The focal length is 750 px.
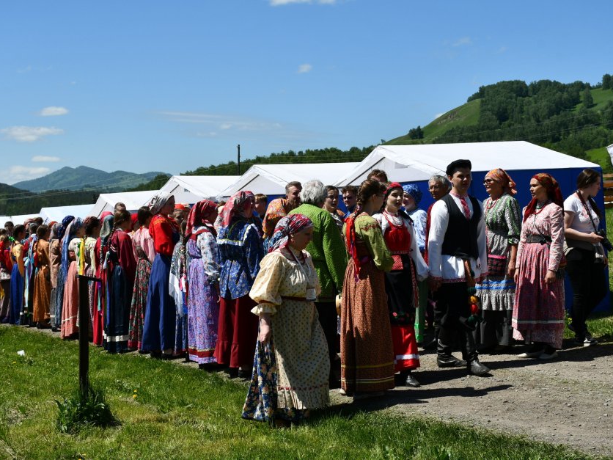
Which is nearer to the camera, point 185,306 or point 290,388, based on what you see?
point 290,388

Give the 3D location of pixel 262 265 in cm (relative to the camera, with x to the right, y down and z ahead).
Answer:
(-32, 25, 538)

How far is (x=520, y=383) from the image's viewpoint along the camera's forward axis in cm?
633

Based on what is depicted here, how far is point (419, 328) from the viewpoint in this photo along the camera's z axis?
8039mm

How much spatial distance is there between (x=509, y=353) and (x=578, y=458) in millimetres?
3645

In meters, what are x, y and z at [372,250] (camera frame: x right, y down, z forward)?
(0.52, 0.16, 5.90)

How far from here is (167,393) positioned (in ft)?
21.8

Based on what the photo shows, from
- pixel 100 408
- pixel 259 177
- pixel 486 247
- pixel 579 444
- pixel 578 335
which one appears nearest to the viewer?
pixel 579 444

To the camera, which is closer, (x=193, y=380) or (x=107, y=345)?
(x=193, y=380)

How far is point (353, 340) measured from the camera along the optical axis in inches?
237

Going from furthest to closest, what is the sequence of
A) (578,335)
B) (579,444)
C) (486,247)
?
(578,335) > (486,247) > (579,444)

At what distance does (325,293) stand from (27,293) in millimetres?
9046

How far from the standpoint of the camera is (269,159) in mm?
69731

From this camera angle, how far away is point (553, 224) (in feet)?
23.3

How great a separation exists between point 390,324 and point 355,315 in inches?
15.1

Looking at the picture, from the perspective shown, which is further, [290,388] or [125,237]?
[125,237]

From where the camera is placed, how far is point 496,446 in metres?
4.54

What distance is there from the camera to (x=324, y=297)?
631 cm

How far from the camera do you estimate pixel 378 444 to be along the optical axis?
15.3 feet

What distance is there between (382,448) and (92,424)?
2.33m

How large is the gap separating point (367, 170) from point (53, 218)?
2038 cm

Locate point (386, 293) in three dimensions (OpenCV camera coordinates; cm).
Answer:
(69, 54, 637)

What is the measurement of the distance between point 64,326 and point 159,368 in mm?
3947
